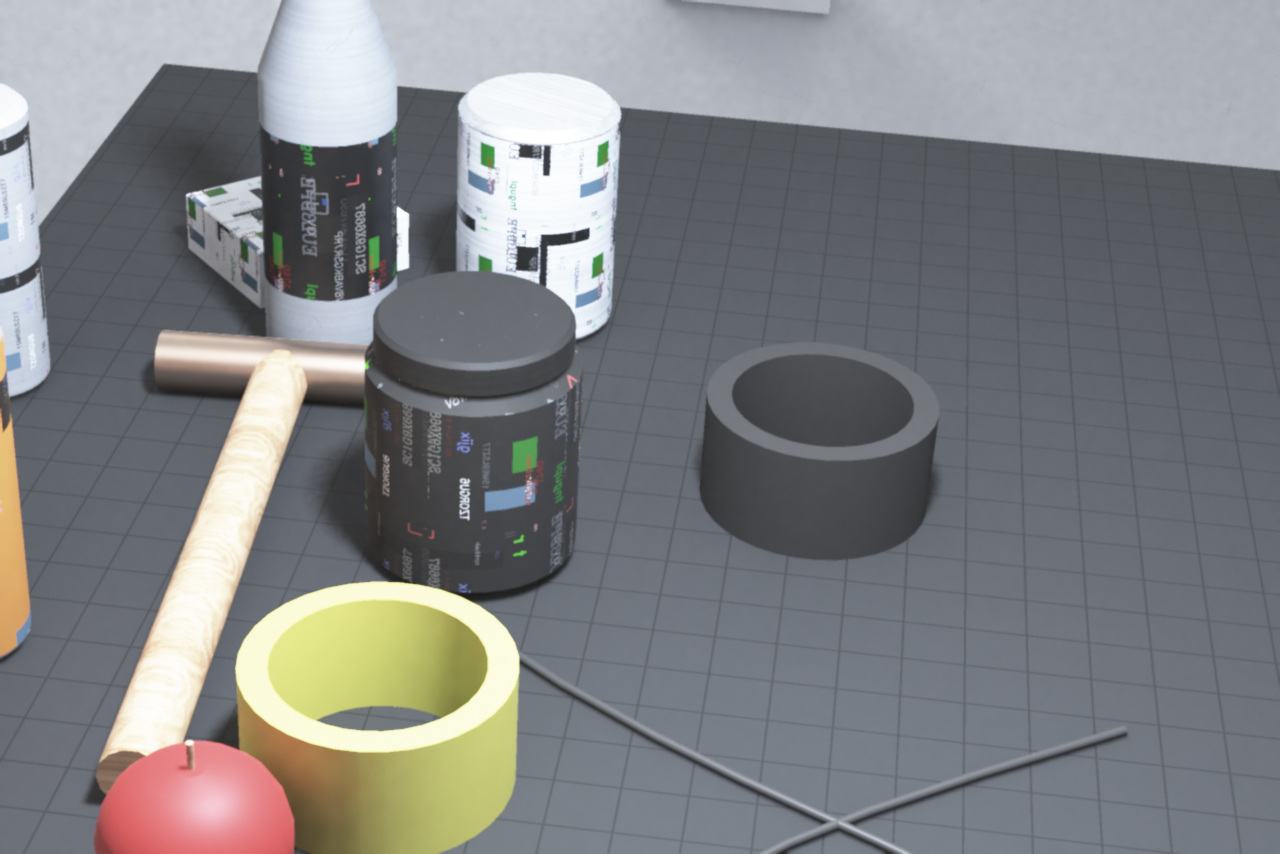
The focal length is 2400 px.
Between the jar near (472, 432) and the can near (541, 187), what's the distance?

About 205 millimetres

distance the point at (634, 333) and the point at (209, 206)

About 216 millimetres

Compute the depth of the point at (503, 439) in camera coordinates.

About 904 millimetres

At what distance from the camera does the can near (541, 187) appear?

About 1073 millimetres

